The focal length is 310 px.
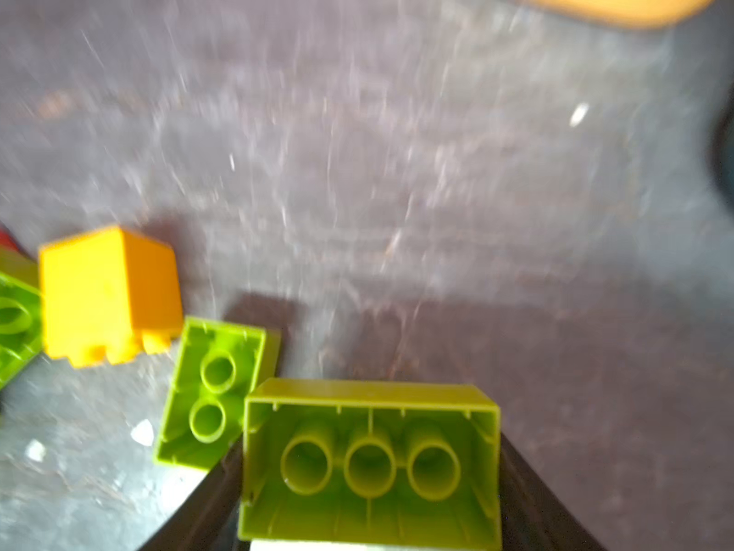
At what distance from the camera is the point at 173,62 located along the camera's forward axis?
164mm

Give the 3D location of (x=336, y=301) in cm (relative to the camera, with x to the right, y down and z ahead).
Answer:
(-1.4, 1.1, 14.0)

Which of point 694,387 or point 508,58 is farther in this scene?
point 508,58

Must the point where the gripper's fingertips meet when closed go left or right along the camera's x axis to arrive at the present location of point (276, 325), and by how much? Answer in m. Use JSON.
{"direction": "left", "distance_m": 0.038}

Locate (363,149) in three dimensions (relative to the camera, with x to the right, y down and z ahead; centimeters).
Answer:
(-0.2, -5.8, 15.1)

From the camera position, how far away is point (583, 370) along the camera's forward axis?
0.131 metres

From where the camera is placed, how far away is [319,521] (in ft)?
0.254

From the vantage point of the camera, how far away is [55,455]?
0.439 feet

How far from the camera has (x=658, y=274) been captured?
0.136 meters

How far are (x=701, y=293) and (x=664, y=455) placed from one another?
65mm

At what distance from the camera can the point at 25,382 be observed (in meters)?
0.139

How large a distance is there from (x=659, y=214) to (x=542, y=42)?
0.317 feet

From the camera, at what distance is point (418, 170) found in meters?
0.148

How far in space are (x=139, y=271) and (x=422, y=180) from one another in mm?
126

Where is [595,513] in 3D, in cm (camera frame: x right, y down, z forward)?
(8.8, 8.6, 12.2)

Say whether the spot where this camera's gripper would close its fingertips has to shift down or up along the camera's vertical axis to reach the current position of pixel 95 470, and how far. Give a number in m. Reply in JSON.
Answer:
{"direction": "down", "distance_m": 0.030}

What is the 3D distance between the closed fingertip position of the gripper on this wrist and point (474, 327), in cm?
6.9

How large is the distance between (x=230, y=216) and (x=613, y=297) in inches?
6.92

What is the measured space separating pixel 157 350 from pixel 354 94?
145mm

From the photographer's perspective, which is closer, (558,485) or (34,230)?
(558,485)

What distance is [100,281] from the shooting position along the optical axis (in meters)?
0.113

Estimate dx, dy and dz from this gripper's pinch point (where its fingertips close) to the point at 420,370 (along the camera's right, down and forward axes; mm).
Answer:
(25, -10, 38)

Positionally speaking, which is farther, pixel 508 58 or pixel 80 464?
pixel 508 58

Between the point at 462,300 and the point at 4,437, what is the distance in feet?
0.690

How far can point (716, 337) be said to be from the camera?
13.1cm
